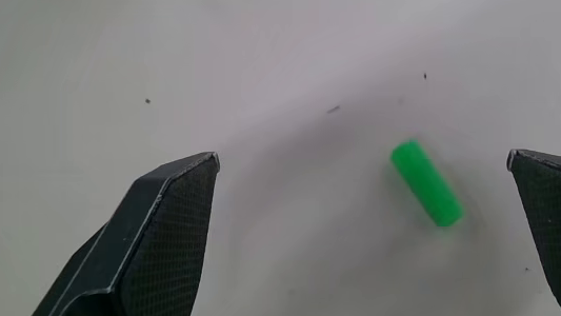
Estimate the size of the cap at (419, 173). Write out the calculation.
Actual span ~ 3.5 cm
Opposite edges: (400, 145), (454, 222)
Apparent span = sqrt((454 - 400)**2 + (222 - 145)**2) = 94 px
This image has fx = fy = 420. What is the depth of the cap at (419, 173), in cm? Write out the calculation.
Distance from the camera = focal length * actual span / apparent span = 420 * 3.5 / 94 = 15.6 cm
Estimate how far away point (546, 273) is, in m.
0.088
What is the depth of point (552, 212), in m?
0.085
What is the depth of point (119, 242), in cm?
6.2
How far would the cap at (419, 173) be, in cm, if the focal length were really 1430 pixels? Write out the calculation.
Distance from the camera = focal length * actual span / apparent span = 1430 * 3.5 / 94 = 53.2 cm
